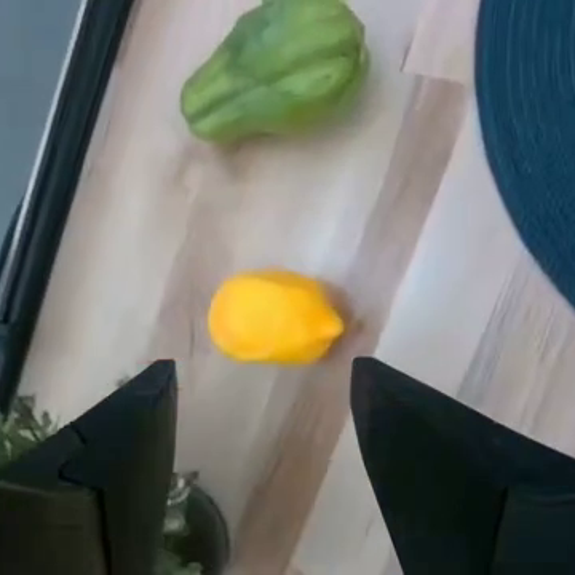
Which of the ridged green pepper @ <277, 67> and the small yellow pepper @ <277, 320> is closer to the fingertips?
The small yellow pepper.
